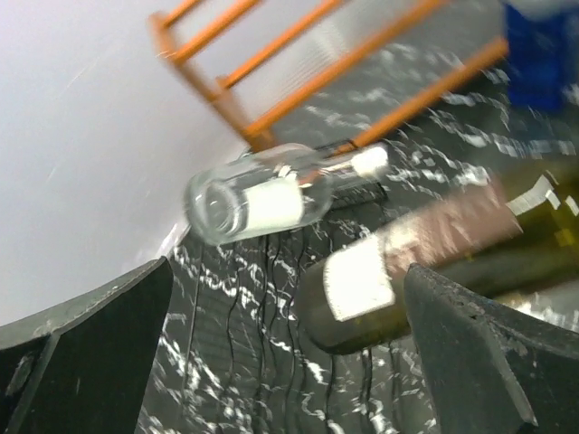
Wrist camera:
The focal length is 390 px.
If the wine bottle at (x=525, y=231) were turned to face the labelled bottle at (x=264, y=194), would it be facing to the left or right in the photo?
left
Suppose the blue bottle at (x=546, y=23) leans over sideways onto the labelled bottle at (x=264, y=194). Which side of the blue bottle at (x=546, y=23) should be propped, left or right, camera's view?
left
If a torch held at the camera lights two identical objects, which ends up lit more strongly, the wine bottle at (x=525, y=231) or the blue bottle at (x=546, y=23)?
the wine bottle
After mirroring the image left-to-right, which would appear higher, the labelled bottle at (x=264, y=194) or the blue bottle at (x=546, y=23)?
the blue bottle
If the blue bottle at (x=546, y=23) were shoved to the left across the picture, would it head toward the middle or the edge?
the middle
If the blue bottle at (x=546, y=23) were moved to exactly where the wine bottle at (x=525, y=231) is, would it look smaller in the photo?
no
